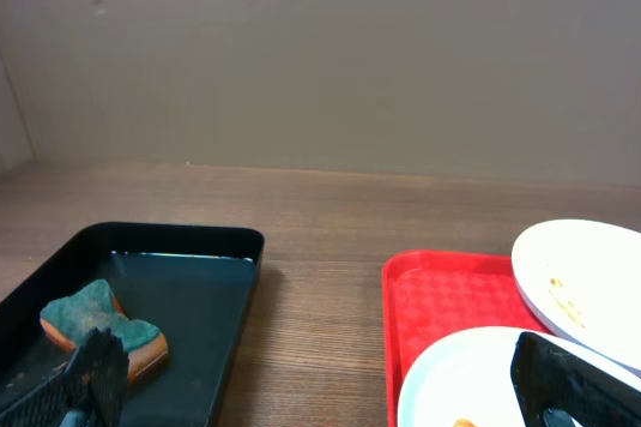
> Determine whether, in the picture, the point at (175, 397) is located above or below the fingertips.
below
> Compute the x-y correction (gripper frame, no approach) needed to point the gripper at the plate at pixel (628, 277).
300 millimeters right, then 144 millimeters down
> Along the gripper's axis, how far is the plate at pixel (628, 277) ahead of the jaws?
239 millimeters
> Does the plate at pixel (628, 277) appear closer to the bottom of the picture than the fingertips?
no
